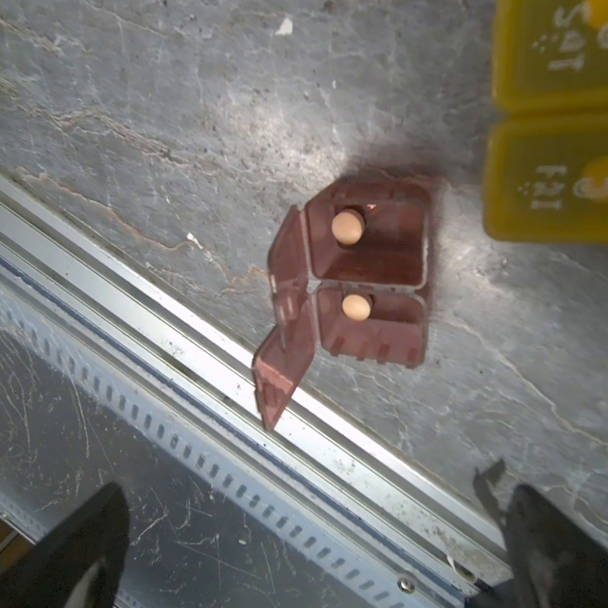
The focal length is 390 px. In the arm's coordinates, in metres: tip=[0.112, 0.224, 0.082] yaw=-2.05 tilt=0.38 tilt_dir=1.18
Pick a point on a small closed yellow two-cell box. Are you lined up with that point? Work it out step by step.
Small closed yellow two-cell box: pixel (596, 97)
Going straight down, the gripper lands at: (380, 364)
Gap right in the picture ≈ 0.041 m
Gap up in the picture ≈ 0.083 m
Picture right, in the arm's axes = (cos(yaw), sin(yaw)) = (cos(-2.05), sin(-2.05)) = (-0.461, -0.887)
Picture up, in the arm's axes = (-sin(yaw), cos(yaw)) = (0.887, -0.461)
Move = gap right × picture right + gap up × picture up = 0.041 × (-0.461, -0.887) + 0.083 × (0.887, -0.461) = (0.055, -0.075) m
Goal = tip + move = (0.112, 0.224) + (0.055, -0.075) = (0.167, 0.149) m
Length of the move = √(0.055² + (-0.075)²) = 0.093 m
Lined up (within 0.02 m)? 0.093 ≥ 0.02, so no
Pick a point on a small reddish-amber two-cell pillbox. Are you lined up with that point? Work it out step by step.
Small reddish-amber two-cell pillbox: pixel (368, 275)
Going straight down, the gripper lands at: (380, 364)
Gap right in the picture ≈ -0.007 m
Gap up in the picture ≈ 0.033 m
Picture right, in the arm's axes = (cos(yaw), sin(yaw)) = (cos(-2.05), sin(-2.05)) = (-0.461, -0.887)
Picture up, in the arm's axes = (-sin(yaw), cos(yaw)) = (0.887, -0.461)
Move = gap right × picture right + gap up × picture up = -0.007 × (-0.461, -0.887) + 0.033 × (0.887, -0.461) = (0.032, -0.009) m
Goal = tip + move = (0.112, 0.224) + (0.032, -0.009) = (0.144, 0.215) m
Length of the move = √(0.032² + (-0.009)²) = 0.033 m
Lined up (within 0.02 m)? 0.033 ≥ 0.02, so no
